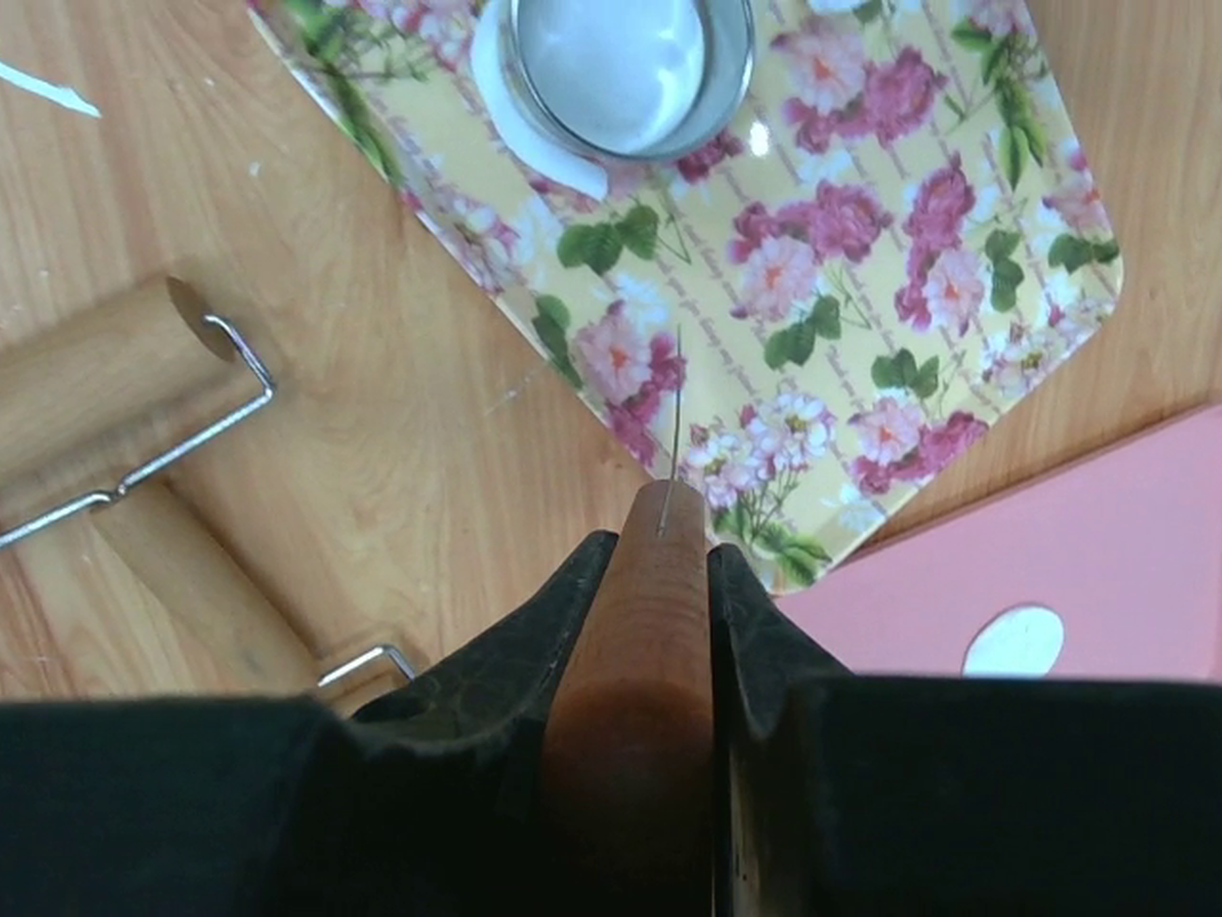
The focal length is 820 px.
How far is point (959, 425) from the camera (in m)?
0.360
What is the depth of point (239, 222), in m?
0.246
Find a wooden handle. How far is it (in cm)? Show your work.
Position in the image: (134, 352)
Edges: (17, 349), (68, 449)
Apparent span = √((68 − 17)² + (449 − 349)²) = 112 px
Actual span ≈ 3.0 cm
Depth = focal length × actual span ÷ apparent span = 820 × 3.0 ÷ 112 = 22.0 cm
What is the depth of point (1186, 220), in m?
0.379
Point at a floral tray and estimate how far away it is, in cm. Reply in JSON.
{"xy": [869, 253], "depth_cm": 32.0}
